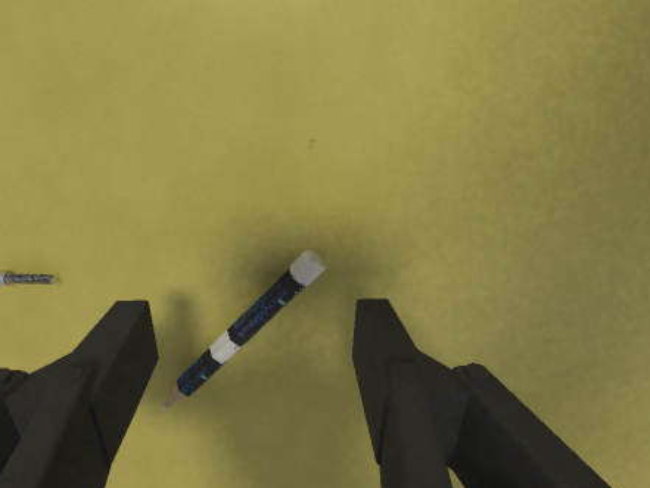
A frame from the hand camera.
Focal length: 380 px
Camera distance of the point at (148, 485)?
From the lens, the point at (148, 485) is about 20.1 centimetres away.

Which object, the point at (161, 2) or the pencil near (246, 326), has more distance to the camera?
Comparing how far the point at (161, 2) and the pencil near (246, 326) are from the camera, the farther is the pencil near (246, 326).

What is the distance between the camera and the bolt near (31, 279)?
The distance between the lens and the bolt near (31, 279) is 14.0 centimetres.

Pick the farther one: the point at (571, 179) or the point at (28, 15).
Between the point at (28, 15) and the point at (571, 179), the one that lies farther from the camera is the point at (571, 179).

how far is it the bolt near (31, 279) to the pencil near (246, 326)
distance from the bolt near (31, 279) to the pencil near (246, 326) is roughly 8.6 centimetres

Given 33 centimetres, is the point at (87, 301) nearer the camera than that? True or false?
true

